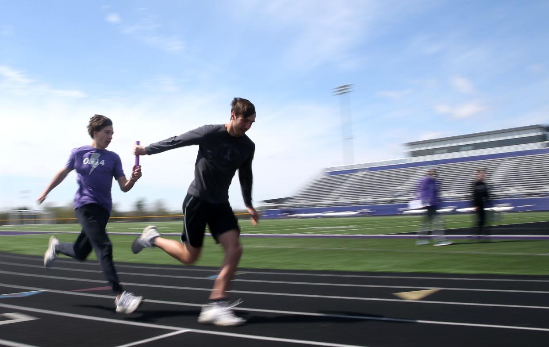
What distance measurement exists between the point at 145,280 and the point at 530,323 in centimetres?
518

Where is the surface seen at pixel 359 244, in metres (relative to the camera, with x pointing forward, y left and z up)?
(13.27, -2.08, -1.75)

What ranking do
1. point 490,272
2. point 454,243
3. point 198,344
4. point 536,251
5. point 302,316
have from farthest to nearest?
point 454,243 → point 536,251 → point 490,272 → point 302,316 → point 198,344

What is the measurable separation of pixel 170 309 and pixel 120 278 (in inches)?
118

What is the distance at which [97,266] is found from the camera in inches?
388

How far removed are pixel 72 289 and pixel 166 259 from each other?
4.52 meters

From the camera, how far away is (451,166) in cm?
5156

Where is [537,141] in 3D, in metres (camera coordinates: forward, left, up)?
(63.66, -30.85, 3.77)

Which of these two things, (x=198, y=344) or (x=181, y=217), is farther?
(x=181, y=217)

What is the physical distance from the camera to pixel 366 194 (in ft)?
166

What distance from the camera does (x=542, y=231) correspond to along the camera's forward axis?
15320 millimetres

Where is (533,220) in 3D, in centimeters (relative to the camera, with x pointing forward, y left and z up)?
(2252, -1077, -194)

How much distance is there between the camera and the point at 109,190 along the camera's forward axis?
530 centimetres

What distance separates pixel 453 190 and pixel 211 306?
1732 inches

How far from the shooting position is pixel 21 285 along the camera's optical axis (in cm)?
729

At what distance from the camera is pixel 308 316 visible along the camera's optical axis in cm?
481

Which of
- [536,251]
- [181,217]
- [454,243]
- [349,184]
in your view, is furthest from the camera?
[349,184]

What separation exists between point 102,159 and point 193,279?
9.78 feet

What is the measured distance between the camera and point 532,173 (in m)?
43.0

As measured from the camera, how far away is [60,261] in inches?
418

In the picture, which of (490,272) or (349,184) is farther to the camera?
(349,184)

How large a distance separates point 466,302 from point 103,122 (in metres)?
3.96
